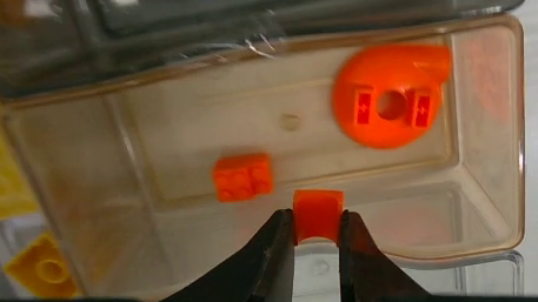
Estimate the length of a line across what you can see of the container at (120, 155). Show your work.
True size ~ 16.0 cm
Edge pixels: (36, 192), (523, 134)
Size in the image = sqrt((523 - 36)**2 + (192 - 134)**2) = 490 px
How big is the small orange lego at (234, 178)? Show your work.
True size ~ 2.5 cm
Edge pixels: (214, 181), (271, 175)
Size in the image = sqrt((271 - 214)**2 + (181 - 175)**2) = 57 px
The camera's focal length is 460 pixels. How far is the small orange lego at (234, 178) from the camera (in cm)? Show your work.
Distance = focal length * true size / size in the image = 460 * 2.5 / 57 = 20.2 cm
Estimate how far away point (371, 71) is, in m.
0.190
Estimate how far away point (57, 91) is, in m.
0.138
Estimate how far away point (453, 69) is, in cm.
19.7
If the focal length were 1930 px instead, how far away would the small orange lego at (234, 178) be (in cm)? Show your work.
Distance = focal length * true size / size in the image = 1930 * 2.5 / 57 = 84.6 cm
